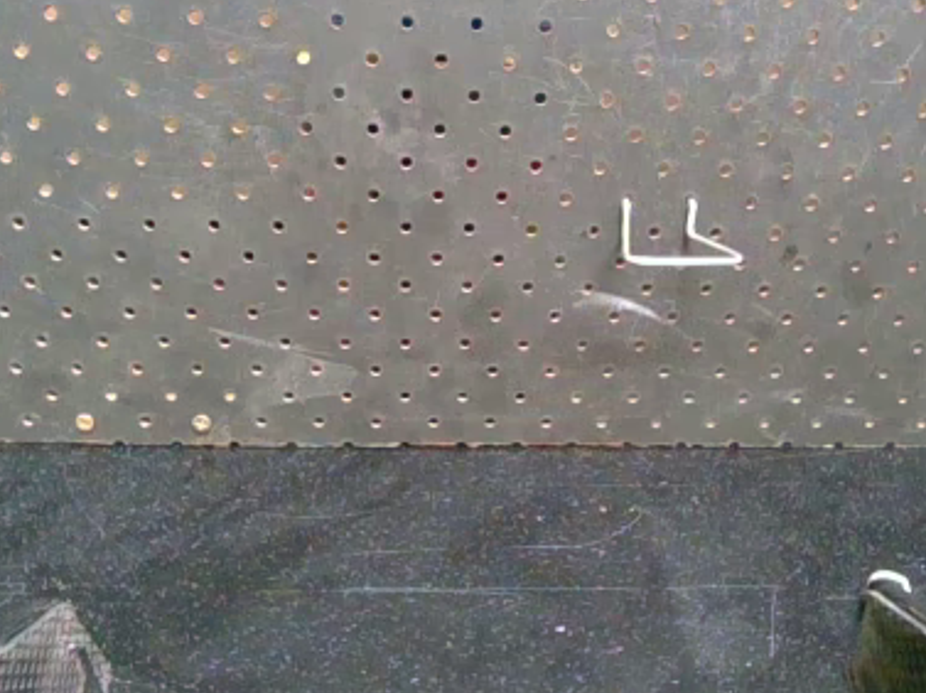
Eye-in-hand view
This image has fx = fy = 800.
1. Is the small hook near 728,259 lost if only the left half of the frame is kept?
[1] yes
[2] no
[1] yes
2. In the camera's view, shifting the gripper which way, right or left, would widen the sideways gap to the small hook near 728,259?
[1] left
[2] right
[1] left
